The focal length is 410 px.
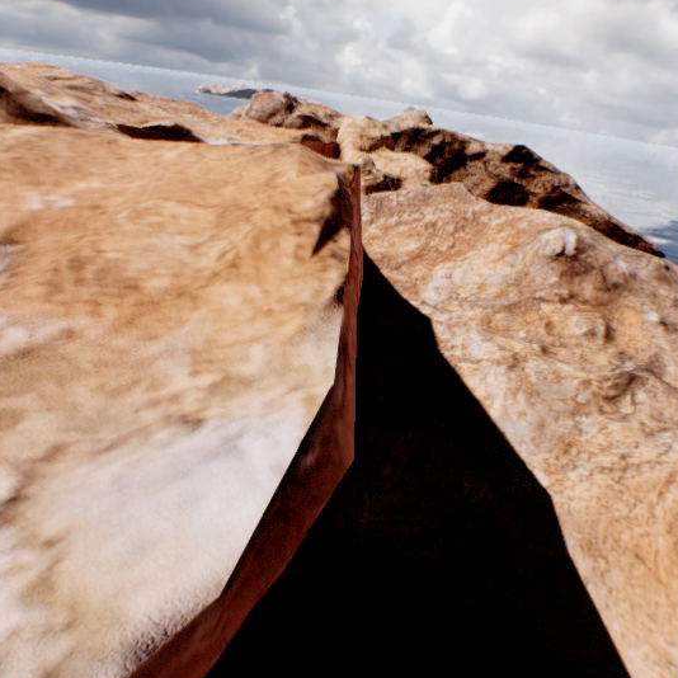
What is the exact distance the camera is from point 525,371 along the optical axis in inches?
599

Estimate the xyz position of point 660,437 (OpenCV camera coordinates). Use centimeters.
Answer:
(997, 304, 1193)

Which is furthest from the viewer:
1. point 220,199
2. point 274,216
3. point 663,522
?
point 663,522

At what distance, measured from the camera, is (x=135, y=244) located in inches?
219

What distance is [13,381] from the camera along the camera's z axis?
3777 mm

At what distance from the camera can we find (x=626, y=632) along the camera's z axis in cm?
914

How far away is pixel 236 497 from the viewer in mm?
2813

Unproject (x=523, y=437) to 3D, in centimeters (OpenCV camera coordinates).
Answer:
(626, 332, 1331)

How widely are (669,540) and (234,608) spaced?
12.0m

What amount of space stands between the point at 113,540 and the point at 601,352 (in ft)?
59.3

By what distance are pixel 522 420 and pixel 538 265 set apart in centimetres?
901

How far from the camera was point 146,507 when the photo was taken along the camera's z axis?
2724 millimetres

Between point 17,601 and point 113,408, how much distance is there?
1.67m

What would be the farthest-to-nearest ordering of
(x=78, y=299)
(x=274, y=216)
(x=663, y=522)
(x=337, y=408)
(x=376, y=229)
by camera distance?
(x=376, y=229), (x=663, y=522), (x=274, y=216), (x=78, y=299), (x=337, y=408)

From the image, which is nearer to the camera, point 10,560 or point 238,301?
point 10,560

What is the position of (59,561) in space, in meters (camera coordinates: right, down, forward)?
(-1.61, 1.29, 2.44)

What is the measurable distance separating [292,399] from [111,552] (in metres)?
1.66

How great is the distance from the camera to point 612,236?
4495 cm

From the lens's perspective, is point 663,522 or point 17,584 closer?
point 17,584

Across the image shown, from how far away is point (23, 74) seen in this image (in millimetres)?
26961

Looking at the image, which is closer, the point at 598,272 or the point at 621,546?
the point at 621,546

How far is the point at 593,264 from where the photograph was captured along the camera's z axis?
1823 centimetres

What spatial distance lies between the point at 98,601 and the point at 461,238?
23.7m
